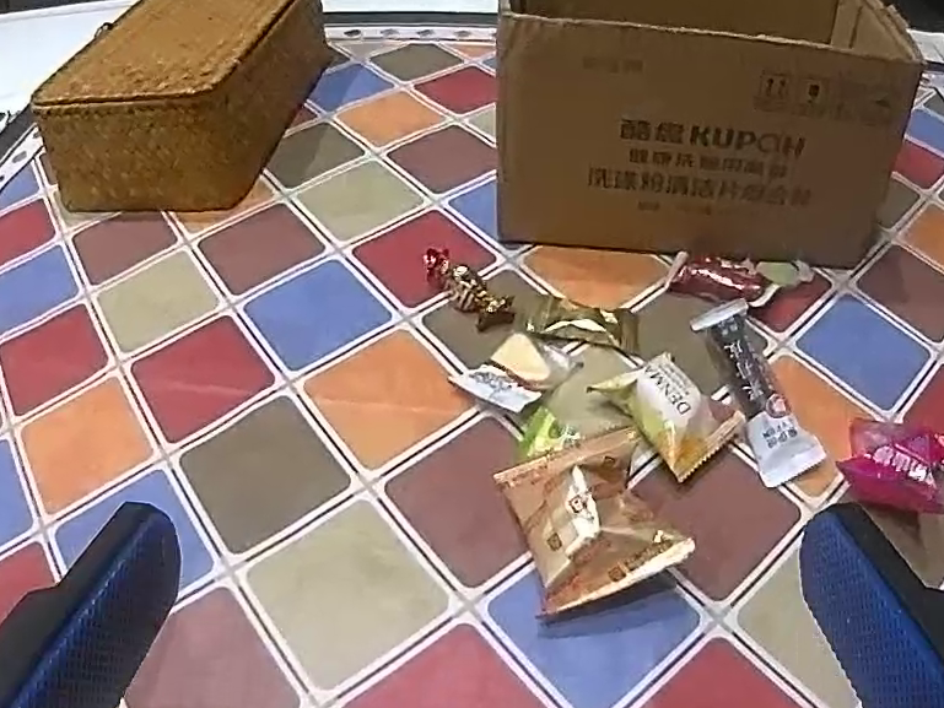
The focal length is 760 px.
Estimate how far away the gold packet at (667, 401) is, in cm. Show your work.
True size ≈ 5.5 cm
Edges: (635, 368), (716, 453)
Size in the image = √((716 − 635)² + (453 − 368)²) = 117 px
Distance from the camera = focal length × true size / size in the image = 760 × 5.5 / 117 = 35.7 cm
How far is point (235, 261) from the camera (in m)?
0.452
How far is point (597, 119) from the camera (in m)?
0.388
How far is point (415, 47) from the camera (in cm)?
67.8
